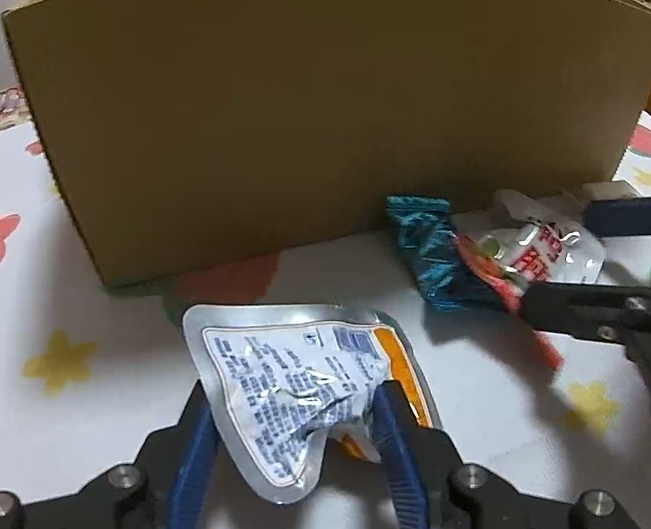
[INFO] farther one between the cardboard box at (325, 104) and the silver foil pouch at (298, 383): the cardboard box
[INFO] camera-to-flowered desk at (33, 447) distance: 122 millimetres
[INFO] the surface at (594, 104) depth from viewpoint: 185 millimetres
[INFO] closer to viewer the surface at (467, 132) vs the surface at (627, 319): the surface at (627, 319)
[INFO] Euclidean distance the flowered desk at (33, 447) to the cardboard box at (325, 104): 161 millimetres
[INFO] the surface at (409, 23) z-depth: 128 millimetres
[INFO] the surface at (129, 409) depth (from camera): 138 millimetres
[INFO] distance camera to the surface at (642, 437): 132 millimetres
